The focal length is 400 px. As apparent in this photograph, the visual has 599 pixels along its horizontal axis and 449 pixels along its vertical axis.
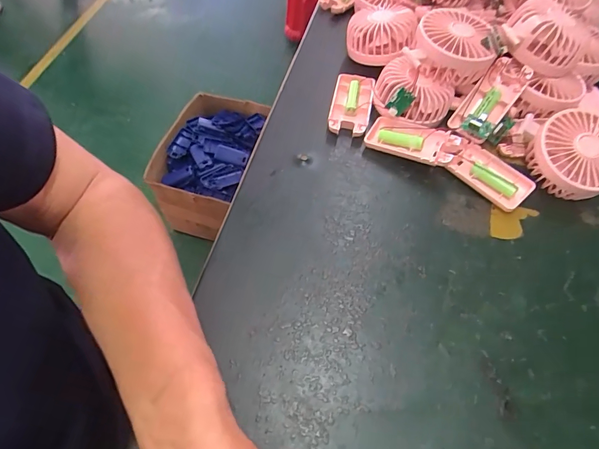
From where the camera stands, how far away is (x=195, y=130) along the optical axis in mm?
1135

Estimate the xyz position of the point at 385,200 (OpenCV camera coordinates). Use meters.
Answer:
(0.089, -0.025, 0.416)

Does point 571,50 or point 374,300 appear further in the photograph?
point 571,50

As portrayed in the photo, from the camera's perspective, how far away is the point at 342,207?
1.338ft

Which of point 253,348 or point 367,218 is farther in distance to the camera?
point 367,218

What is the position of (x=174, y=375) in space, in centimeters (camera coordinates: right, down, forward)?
(-7.7, 9.3, 25.4)

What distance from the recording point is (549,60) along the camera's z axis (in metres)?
0.432

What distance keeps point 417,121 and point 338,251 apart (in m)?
0.181

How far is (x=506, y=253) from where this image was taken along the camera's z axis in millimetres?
383

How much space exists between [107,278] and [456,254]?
0.986 feet

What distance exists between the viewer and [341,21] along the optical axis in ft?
2.001

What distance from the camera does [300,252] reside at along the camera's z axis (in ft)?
1.261

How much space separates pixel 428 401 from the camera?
31.3 centimetres

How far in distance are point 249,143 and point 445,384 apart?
911mm

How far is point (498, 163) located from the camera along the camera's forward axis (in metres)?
0.423

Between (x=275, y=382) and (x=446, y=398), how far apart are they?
0.134 meters

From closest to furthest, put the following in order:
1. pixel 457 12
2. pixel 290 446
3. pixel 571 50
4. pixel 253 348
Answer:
pixel 290 446 → pixel 253 348 → pixel 571 50 → pixel 457 12

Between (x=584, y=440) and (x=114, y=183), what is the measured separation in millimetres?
418

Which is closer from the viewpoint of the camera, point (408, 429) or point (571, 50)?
point (408, 429)

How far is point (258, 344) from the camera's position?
339 mm

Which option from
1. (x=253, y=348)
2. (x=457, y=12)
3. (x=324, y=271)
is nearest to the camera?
(x=253, y=348)

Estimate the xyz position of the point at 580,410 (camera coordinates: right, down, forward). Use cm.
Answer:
(21.6, 14.3, 30.7)

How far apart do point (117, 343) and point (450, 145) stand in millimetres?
359
